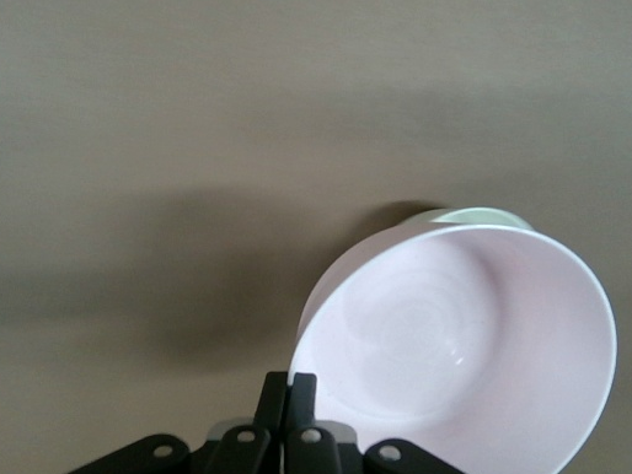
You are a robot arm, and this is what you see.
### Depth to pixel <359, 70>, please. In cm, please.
27.3

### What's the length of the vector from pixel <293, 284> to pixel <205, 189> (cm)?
7.8

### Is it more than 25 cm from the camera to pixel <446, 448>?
nope

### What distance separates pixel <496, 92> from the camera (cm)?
29.5

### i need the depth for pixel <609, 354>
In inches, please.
6.5

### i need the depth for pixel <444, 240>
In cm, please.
18.7

